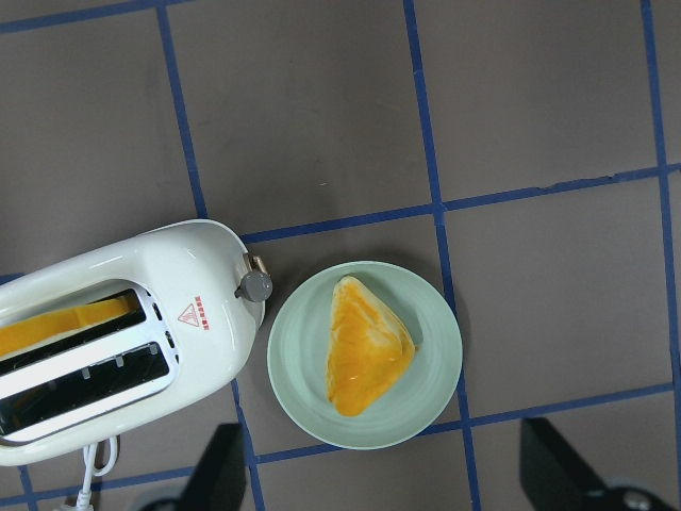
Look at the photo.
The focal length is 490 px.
Say whether the point at (561, 479) is located less than 9.5 inches from the camera that shot this. Yes or no?
Answer: yes
Find the distance between the point at (123, 450) and the camera.
Answer: 21.1 inches
How far away does the point at (463, 72) sit from the point where this was shot?
Answer: 19.5 inches
Could you check which is nearer to the camera, the point at (4, 227) or the point at (159, 339)?
Answer: the point at (159, 339)
